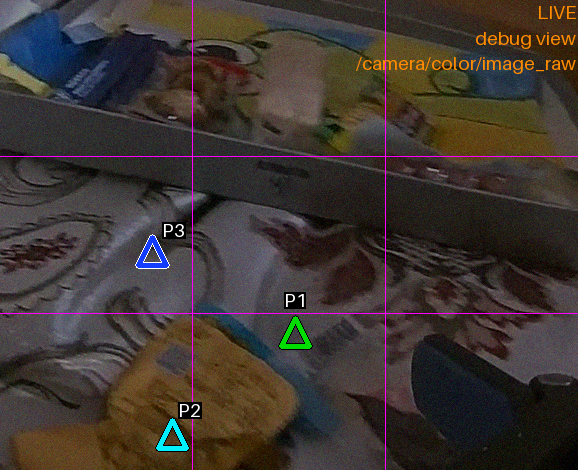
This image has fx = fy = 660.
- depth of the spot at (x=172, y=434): 225 mm
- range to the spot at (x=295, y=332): 274 mm
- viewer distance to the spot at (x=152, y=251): 290 mm
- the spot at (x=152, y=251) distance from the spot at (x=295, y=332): 73 mm
